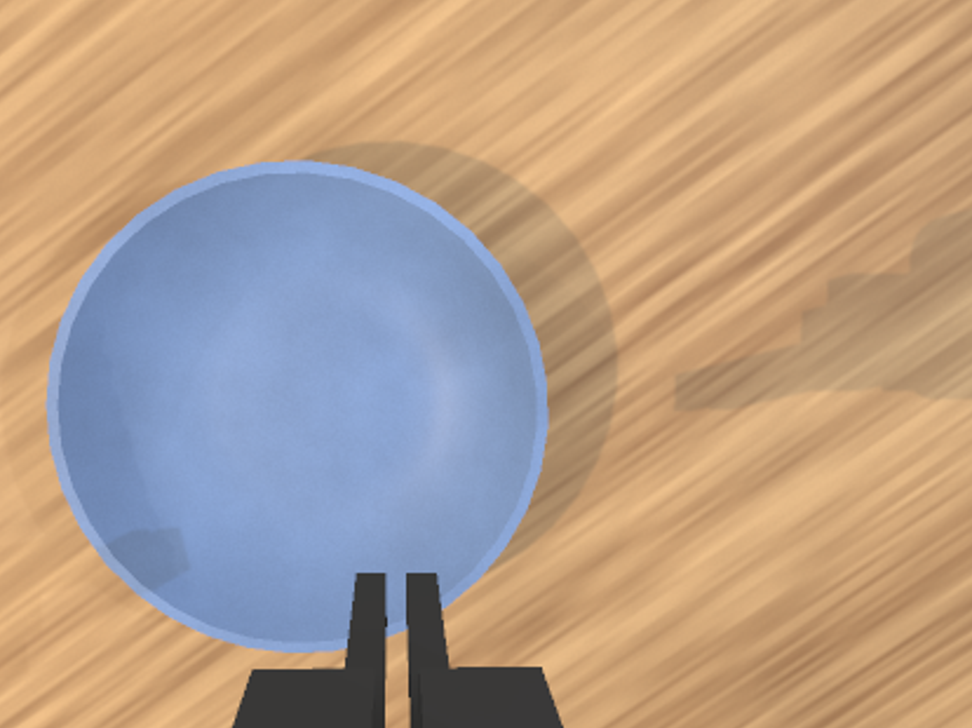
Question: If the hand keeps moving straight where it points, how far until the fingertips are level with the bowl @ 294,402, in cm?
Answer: roughly 9.2 cm

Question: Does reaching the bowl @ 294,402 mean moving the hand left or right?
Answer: left

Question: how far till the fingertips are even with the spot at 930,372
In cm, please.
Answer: roughly 9.8 cm

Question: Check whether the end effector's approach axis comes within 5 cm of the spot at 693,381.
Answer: no

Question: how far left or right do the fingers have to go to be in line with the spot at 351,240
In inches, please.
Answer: 0.5 in left

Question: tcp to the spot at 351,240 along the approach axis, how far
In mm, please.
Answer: roughly 85 mm

